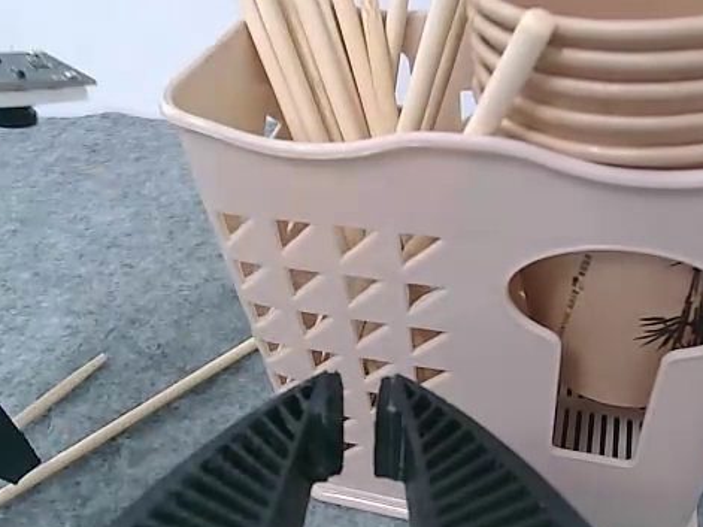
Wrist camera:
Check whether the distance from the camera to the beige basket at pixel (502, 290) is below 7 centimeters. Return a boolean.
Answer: false
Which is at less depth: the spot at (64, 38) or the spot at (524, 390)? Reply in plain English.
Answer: That would be the spot at (524, 390).
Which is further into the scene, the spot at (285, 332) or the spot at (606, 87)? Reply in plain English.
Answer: The farther one is the spot at (285, 332).
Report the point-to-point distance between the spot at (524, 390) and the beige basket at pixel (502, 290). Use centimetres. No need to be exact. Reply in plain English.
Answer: Straight line: 4 centimeters.
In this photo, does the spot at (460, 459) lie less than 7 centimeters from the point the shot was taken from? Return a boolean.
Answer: false
